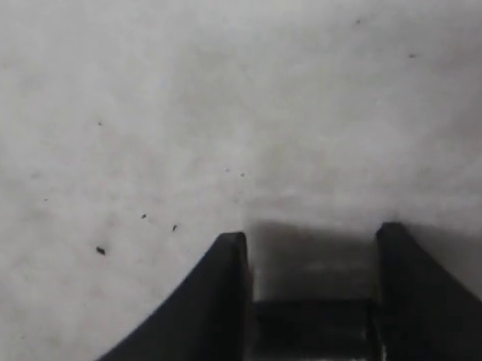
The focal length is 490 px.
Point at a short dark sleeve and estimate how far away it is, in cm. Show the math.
Pixel: (312, 335)
Endpoints: (257, 339), (379, 339)
Size in the image = 379 − 257 = 122 px
Real size ≈ 2.8 cm
Distance from the camera = focal length × real size ÷ size in the image = 490 × 2.8 ÷ 122 = 11.2 cm
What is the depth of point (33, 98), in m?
0.13
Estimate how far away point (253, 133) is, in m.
0.11
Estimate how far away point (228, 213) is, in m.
0.12
